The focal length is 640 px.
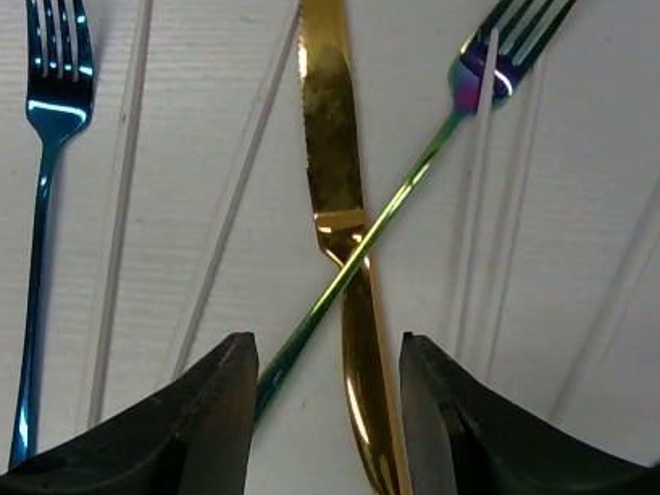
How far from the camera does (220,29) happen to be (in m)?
0.23

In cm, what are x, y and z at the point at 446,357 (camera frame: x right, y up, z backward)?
(2.2, -2.1, -12.0)

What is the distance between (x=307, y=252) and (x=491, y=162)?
0.07 meters

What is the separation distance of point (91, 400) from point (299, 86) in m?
0.14

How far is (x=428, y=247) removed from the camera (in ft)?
0.76

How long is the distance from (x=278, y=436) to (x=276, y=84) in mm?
129

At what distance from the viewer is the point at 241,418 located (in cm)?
12.2

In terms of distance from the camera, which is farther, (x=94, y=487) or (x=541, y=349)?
(x=541, y=349)

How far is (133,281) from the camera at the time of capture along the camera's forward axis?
23.2 cm

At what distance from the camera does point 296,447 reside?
23.7 cm

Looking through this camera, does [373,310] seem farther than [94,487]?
Yes

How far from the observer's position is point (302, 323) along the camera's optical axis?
0.763 ft

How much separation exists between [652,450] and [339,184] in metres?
0.15

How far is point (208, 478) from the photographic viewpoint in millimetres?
92

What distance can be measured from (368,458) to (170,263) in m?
0.10

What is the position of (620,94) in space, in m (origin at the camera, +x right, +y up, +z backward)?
(0.103, 0.054, -0.226)

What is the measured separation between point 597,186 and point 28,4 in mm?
211

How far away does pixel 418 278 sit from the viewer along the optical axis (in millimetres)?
232

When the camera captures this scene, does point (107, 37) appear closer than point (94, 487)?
No

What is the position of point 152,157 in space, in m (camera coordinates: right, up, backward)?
(-0.064, 0.032, -0.229)

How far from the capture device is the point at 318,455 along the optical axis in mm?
237
